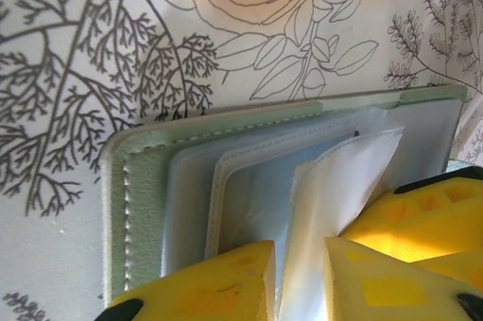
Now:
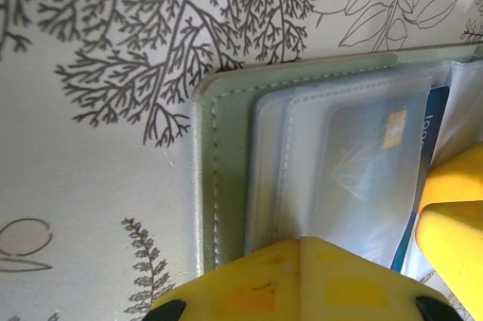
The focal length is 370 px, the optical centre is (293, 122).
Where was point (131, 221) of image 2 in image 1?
[15, 295]
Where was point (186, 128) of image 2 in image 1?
[78, 195]
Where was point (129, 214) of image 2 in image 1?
[11, 289]
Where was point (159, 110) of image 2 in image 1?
[43, 180]
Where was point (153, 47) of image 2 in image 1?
[31, 119]
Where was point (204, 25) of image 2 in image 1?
[92, 93]
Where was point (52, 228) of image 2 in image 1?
out of view
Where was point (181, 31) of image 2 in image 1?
[64, 100]
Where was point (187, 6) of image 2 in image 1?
[69, 75]
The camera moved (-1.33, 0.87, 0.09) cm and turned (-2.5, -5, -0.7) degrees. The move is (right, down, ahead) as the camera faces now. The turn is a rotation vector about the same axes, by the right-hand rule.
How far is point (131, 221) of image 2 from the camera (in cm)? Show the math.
Match in image 1: (15, 295)
Lens distortion: small
With the camera's turn undone = (15, 295) rotated by (2.5, 5, 0.7) degrees = (65, 264)
Shift in x = 65 - 131 = -66 px
Pixels from centre = 65 - 293 = -228 px
Depth = (focal length * move right - pixels from centre * move ahead) / shift = (370 * (-1.33) - (-228) * 0.09) / (-66) = (-492.1 - (-20.52)) / (-66) = -471.58 / (-66) = 7.1 cm
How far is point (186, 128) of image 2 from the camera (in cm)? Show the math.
Match in image 1: (78, 195)
Lens distortion: small
With the camera's turn undone = (78, 195) rotated by (2.5, 5, 0.7) degrees = (120, 173)
Shift in x = 120 - 186 = -66 px
Pixels from centre = 120 - 293 = -173 px
Depth = (focal length * move right - pixels from centre * move ahead) / shift = (370 * (-1.33) - (-173) * 0.09) / (-66) = (-492.1 - (-15.57)) / (-66) = -476.53 / (-66) = 7.2 cm
